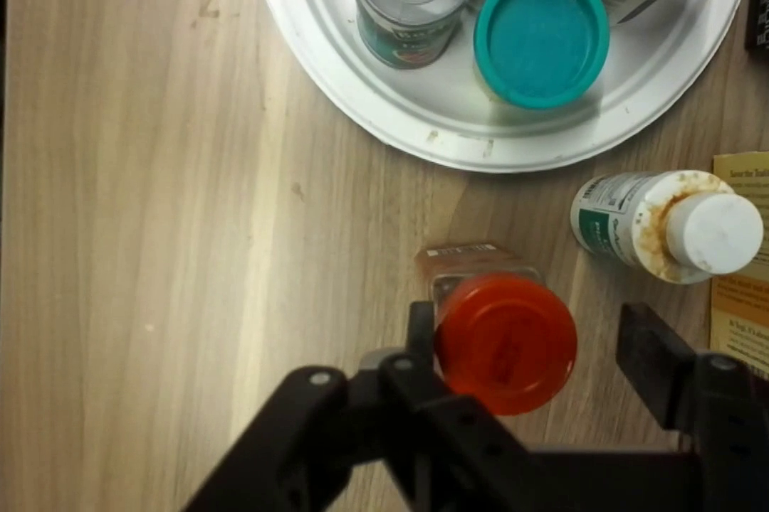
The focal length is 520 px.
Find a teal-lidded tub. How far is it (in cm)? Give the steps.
Position in the image: (542, 49)
Opposite edges: (474, 55), (607, 55)
Size in the image = 607 - 474 = 133 px
Physical size ≈ 5.0 cm
Depth = focal length · physical size / size in the image = 520 · 5.0 / 133 = 19.5 cm
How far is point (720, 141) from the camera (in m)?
0.258
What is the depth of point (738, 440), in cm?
8.9
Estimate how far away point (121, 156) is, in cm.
24.9
